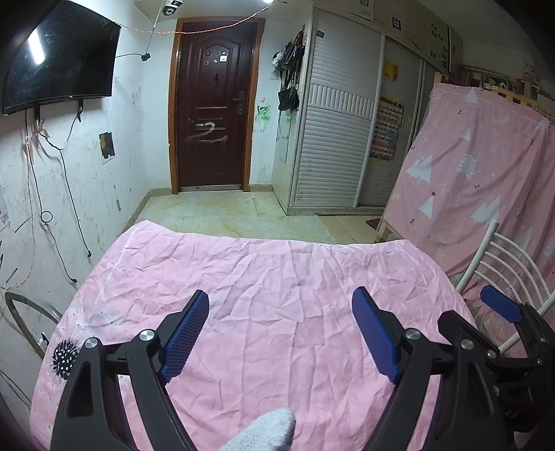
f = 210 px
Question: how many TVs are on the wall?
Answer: There is one TV on the wall.

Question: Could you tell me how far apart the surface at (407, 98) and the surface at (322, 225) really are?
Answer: 1.70 meters

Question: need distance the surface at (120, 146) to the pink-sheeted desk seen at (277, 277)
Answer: 1.80 meters

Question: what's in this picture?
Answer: A room seen from a gripper camera, with a large surface covered in pale pink cloth in front, a wall-mounted TV on the left, and a dark door and tall cabinet at the back.

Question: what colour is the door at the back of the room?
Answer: It's dark reddish brown.

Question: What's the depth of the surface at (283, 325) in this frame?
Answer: 0.22 meters

